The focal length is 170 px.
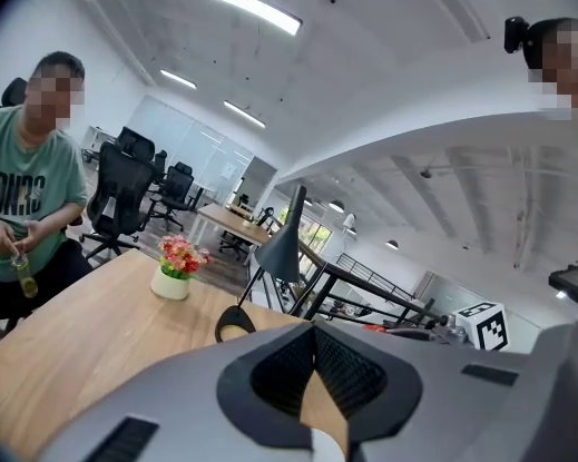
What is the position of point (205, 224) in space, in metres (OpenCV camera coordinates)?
(-1.352, -0.112, 2.620)

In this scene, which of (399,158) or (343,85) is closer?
(343,85)

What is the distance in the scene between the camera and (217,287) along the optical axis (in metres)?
1.917

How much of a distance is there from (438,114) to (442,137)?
175mm

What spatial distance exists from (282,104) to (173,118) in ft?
10.342

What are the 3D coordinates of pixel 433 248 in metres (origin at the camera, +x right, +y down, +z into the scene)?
(4.711, 0.564, 4.324)

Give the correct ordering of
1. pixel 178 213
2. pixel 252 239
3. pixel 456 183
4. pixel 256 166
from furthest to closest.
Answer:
pixel 256 166 → pixel 178 213 → pixel 456 183 → pixel 252 239

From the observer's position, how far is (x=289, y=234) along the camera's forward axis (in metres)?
0.468

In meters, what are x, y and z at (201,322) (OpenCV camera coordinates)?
(-0.278, 0.278, 0.458)

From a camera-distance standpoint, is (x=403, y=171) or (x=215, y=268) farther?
(x=403, y=171)

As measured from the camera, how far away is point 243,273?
2636mm

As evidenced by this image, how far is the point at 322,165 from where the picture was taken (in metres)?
2.509

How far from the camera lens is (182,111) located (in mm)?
3943

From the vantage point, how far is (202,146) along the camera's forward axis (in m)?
4.419

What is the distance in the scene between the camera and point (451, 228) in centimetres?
352.3

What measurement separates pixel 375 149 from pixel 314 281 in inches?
51.87

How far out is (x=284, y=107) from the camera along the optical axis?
3877mm

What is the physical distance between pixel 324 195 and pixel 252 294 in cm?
540.2

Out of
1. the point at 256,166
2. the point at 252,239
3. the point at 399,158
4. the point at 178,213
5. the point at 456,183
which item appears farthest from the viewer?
the point at 256,166

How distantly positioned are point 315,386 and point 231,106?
4944mm

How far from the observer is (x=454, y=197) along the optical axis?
257.1 cm

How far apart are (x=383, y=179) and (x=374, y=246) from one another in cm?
310.3

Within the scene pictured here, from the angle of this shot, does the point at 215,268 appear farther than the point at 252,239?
Yes
